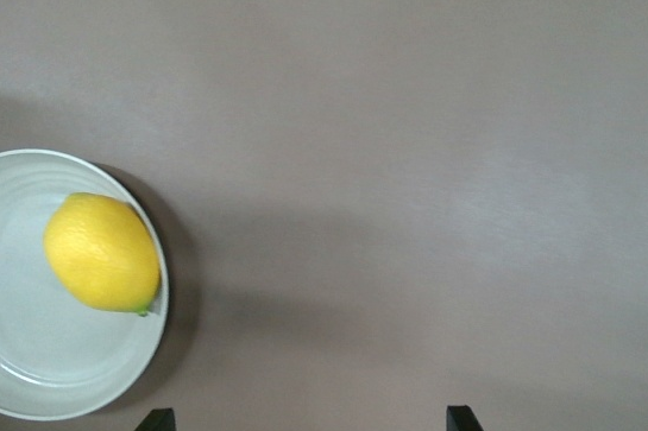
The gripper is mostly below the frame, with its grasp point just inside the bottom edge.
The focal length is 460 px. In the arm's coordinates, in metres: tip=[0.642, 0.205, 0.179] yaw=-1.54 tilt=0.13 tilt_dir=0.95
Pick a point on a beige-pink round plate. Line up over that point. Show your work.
Beige-pink round plate: pixel (31, 369)
Where the gripper would land: (350, 318)
Gap right in the image ≈ -0.246 m
Gap up in the image ≈ -0.039 m
Image right, in the arm's axes = (cos(yaw), sin(yaw)) = (cos(-1.54), sin(-1.54)) = (0.031, -1.000)
Image up, in the arm's axes = (-sin(yaw), cos(yaw)) = (1.000, 0.031)
Move = gap right × image right + gap up × image up = -0.246 × (0.031, -1.000) + (-0.039) × (1.000, 0.031) = (-0.047, 0.245) m
Target = tip + move = (0.642, 0.205) + (-0.047, 0.245) = (0.595, 0.450) m
Distance to move = √((-0.047)² + 0.245²) = 0.249 m
Lined up to begin with (within 0.02 m)? 0.249 ≥ 0.02, so no
